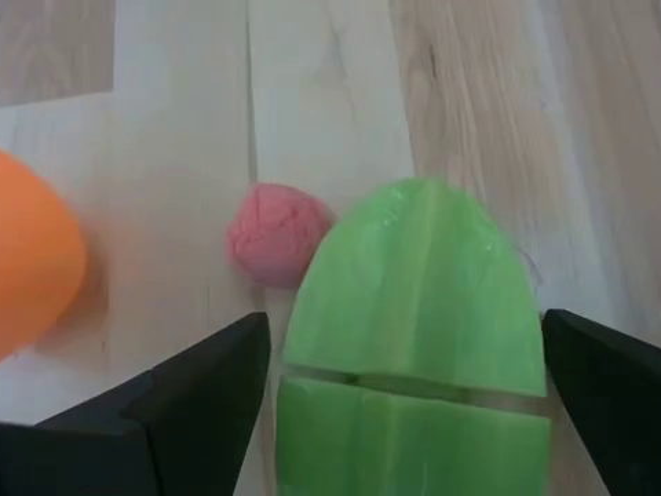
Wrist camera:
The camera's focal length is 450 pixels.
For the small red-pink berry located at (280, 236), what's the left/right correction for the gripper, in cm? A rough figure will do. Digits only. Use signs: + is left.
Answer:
3
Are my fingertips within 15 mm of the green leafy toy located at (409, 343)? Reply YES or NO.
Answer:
NO
